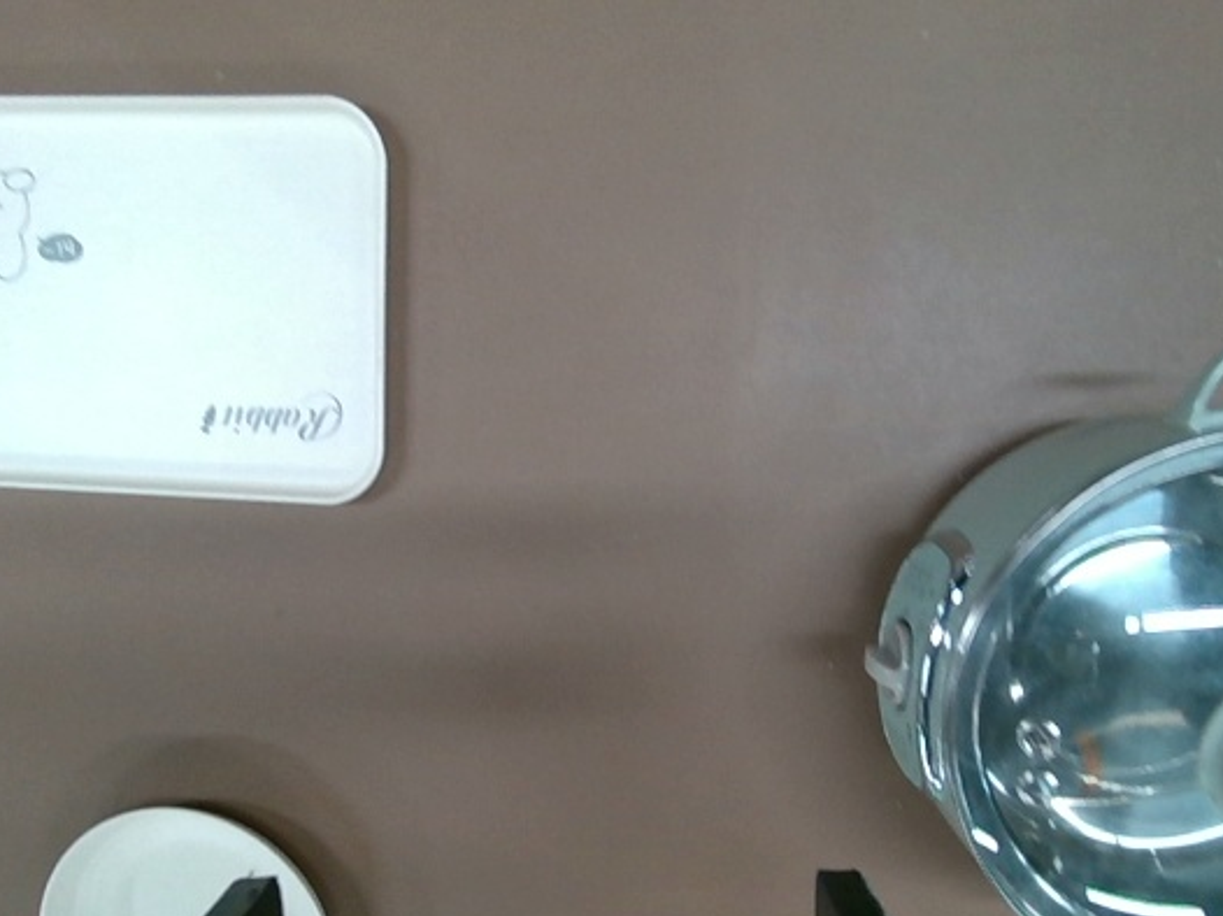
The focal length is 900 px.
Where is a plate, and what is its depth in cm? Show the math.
Position in the image: (136, 284)
Edges: (131, 98), (131, 491)
Apparent size = 491 − 98 = 393 px
Physical size ≈ 22.4 cm
Depth = focal length × physical size / apparent size = 900 × 22.4 / 393 = 51.3 cm
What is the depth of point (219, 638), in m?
0.550
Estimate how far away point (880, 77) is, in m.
0.455
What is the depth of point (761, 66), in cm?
46.2
